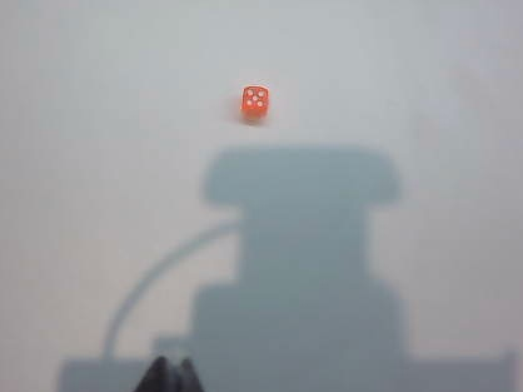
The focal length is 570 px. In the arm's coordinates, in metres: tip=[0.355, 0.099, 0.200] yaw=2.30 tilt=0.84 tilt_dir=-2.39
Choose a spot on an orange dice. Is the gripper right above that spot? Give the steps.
Orange dice: at (253, 102)
Where the gripper would land: (220, 328)
Gap right in the picture ≈ 0.014 m
Gap up in the picture ≈ 0.101 m
Picture right, in the arm's axes = (cos(yaw), sin(yaw)) = (cos(2.30), sin(2.30)) = (-0.666, 0.746)
Picture up, in the arm's axes = (-sin(yaw), cos(yaw)) = (-0.746, -0.666)
Move = gap right × picture right + gap up × picture up = 0.014 × (-0.666, 0.746) + 0.101 × (-0.746, -0.666) = (-0.085, -0.057) m
Goal = tip + move = (0.355, 0.099) + (-0.085, -0.057) = (0.270, 0.042) m
Length of the move = √((-0.085)² + (-0.057)²) = 0.102 m
Lined up (within 0.02 m)? 0.102 ≥ 0.02, so no
